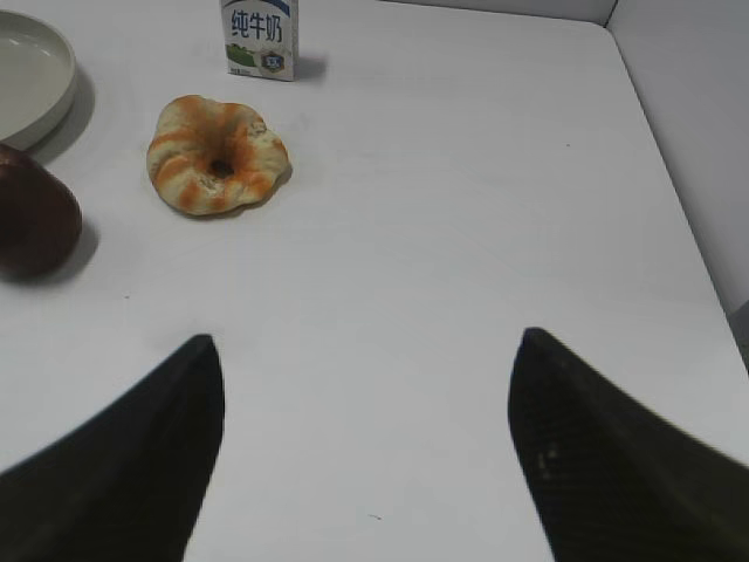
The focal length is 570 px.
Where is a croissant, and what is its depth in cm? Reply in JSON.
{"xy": [217, 153], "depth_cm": 41.9}
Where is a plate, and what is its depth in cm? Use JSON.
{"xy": [33, 74], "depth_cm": 47.7}
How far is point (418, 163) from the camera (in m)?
0.450
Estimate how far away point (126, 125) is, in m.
0.470
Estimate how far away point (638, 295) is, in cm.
37.3
